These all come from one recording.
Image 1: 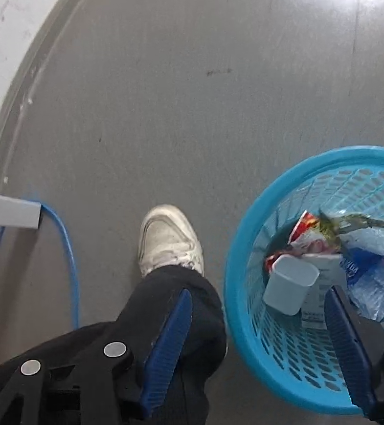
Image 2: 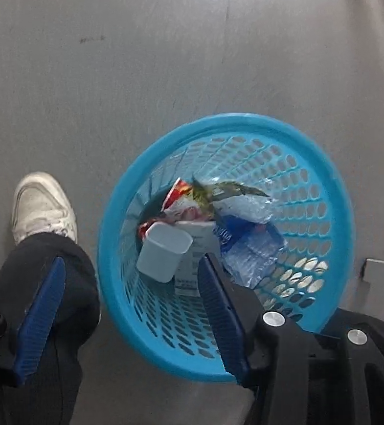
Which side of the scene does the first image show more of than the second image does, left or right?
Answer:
Left.
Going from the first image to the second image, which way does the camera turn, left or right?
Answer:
Right.
